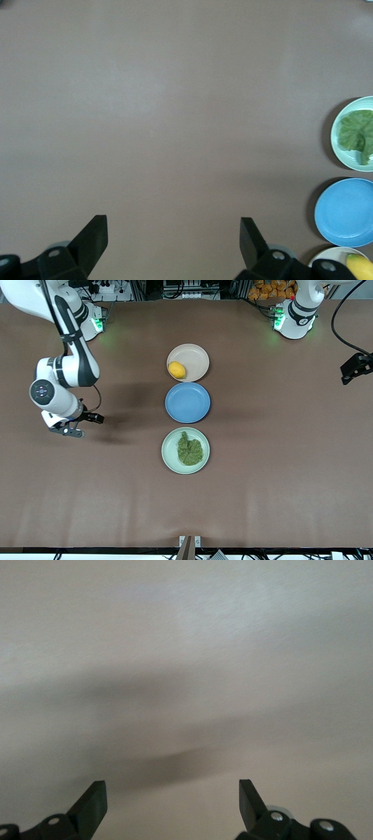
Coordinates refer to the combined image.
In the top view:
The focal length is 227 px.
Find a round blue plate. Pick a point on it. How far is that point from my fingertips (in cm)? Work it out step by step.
Where the fingertips would meet: at (174, 228), depth ≈ 16.4 cm
Round blue plate: at (345, 213), depth ≈ 62.3 cm
Ahead = object depth - fingertip depth = 62.3 - 16.4 = 45.9 cm
Right of the fingertips ≈ 44.7 cm
Down from the fingertips ≈ 13.4 cm
Distance = √(ahead² + right² + down²) = √(45.9² + 44.7² + 13.4²) = 65.5 cm
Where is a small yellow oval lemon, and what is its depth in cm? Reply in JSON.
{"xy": [361, 266], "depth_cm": 60.7}
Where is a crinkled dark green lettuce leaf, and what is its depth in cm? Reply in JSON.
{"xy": [357, 133], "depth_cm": 59.6}
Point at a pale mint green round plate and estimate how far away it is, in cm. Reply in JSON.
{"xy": [343, 153], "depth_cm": 60.5}
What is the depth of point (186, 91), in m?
0.62
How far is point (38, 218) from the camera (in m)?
0.68
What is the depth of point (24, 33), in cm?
62.0
